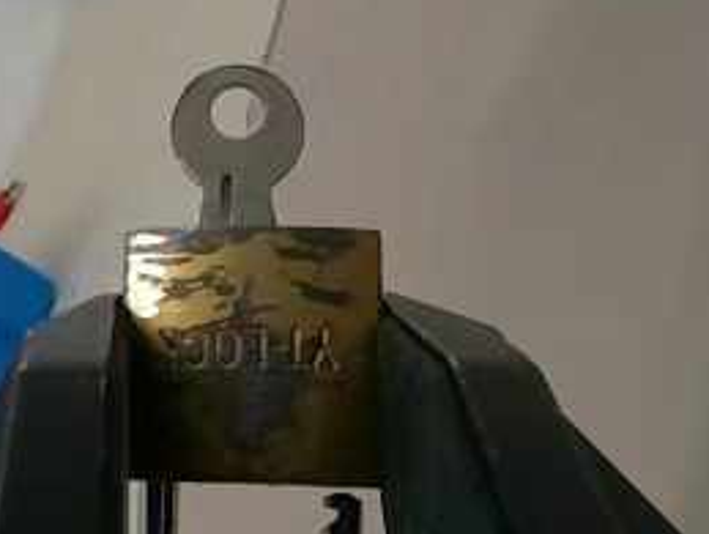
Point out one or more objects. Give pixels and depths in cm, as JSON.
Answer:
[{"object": "brass padlock", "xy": [250, 343], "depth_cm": 9.1}]

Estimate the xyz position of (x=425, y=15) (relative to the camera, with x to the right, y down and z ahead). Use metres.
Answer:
(0.019, -0.072, 0.316)

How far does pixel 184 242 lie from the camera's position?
0.095 metres

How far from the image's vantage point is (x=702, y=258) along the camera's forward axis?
0.182 meters

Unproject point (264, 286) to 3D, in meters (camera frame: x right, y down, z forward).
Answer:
(-0.008, 0.002, 0.093)

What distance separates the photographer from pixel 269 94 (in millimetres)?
107

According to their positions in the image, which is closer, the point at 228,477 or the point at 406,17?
the point at 228,477

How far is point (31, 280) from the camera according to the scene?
49.7 cm

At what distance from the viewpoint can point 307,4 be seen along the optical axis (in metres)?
0.412

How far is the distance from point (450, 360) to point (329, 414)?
13mm

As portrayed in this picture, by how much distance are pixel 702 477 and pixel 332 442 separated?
0.290ft

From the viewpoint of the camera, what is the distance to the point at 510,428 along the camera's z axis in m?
0.075

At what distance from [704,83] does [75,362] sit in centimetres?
15.4

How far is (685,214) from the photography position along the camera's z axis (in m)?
0.191

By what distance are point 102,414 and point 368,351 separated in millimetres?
28

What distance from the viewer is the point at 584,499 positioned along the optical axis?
0.070 m
